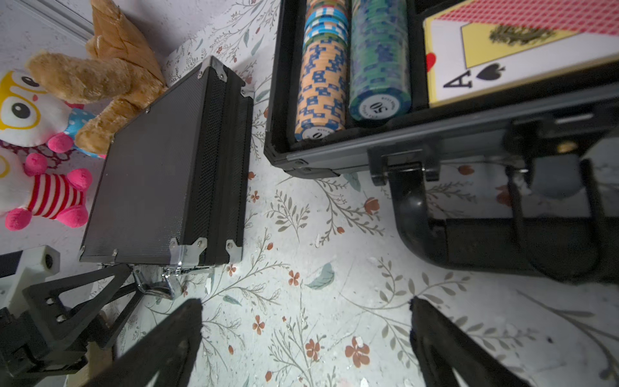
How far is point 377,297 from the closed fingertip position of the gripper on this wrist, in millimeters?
73

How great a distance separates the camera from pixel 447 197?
0.456 feet

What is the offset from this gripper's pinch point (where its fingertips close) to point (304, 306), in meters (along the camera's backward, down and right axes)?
(-0.081, 0.038, -0.002)

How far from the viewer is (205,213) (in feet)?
0.67

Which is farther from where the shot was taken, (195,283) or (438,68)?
(195,283)

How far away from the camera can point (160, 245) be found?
0.20 meters

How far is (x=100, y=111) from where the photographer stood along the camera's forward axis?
468mm

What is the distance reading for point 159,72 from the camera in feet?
1.46

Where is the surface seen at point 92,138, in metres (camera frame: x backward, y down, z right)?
(-0.370, -0.082, -0.369)

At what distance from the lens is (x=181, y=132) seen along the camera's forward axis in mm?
236

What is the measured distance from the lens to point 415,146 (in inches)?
4.46

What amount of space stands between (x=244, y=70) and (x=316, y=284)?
287mm

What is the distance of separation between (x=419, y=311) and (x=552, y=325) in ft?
0.23

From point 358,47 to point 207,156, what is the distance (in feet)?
0.53

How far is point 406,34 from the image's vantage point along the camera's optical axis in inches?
5.72

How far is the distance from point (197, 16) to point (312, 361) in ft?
1.91

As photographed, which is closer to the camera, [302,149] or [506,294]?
[506,294]

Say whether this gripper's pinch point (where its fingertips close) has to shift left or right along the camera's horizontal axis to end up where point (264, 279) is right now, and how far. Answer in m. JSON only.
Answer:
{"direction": "left", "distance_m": 0.041}

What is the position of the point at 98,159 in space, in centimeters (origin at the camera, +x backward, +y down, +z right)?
(-48.5, -6.3, -47.0)

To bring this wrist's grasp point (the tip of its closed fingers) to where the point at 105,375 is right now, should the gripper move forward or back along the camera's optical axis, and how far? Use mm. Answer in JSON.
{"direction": "back", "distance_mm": 37}

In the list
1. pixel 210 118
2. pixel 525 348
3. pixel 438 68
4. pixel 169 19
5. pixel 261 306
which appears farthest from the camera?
pixel 169 19

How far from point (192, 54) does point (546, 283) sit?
0.56m

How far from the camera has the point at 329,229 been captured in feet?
0.59

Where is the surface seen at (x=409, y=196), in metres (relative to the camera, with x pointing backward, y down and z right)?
(-0.117, 0.003, 0.056)

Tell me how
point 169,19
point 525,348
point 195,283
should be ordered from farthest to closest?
point 169,19
point 195,283
point 525,348

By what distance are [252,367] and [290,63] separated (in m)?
0.26

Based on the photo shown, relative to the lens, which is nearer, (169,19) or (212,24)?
(212,24)
